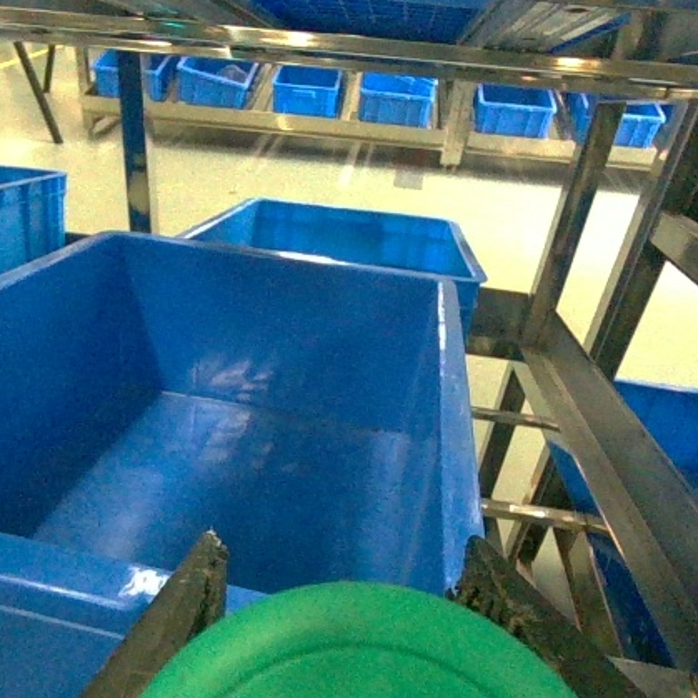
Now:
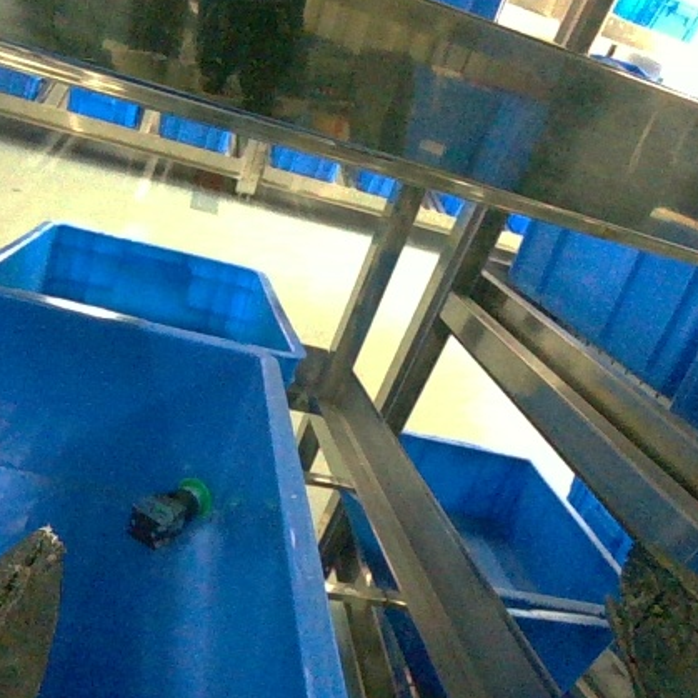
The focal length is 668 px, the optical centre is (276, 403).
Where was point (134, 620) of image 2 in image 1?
[327, 516]
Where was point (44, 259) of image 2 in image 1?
[249, 230]
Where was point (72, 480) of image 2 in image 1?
[275, 409]
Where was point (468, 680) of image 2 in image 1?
[673, 591]
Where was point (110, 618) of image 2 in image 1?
[307, 514]
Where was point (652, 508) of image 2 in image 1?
out of view
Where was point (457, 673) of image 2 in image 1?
[660, 585]
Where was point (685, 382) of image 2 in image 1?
out of view
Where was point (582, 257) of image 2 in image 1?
out of view
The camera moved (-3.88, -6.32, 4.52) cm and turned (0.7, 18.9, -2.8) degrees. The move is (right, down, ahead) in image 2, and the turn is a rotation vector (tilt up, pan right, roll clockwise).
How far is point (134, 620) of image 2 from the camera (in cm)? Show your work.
Same point in image 1: (327, 516)
Lens distortion: small
Without the rotation = (327, 516) rotated by (-0.7, -18.9, 2.8) degrees = (97, 525)
Parallax in y = 525 - 620 = -95 px
Pixels from centre = 525 - 403 = 122 px
Depth = (focal length * move down - pixels from centre * move ahead) / parallax = (668 * (-6.32) - 122 * 4.52) / (-95) = (-4221.76 - 551.44) / (-95) = -4773.2 / (-95) = 50.2 cm
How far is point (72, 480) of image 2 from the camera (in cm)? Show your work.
Same point in image 1: (275, 409)
Lens distortion: small
Without the rotation = (275, 409) rotated by (-0.7, -18.9, 2.8) degrees = (46, 412)
Parallax in y = 412 - 480 = -68 px
Pixels from centre = 412 - 403 = 9 px
Depth = (focal length * move down - pixels from centre * move ahead) / parallax = (668 * (-6.32) - 9 * 4.52) / (-68) = (-4221.76 - 40.68) / (-68) = -4262.44 / (-68) = 62.7 cm
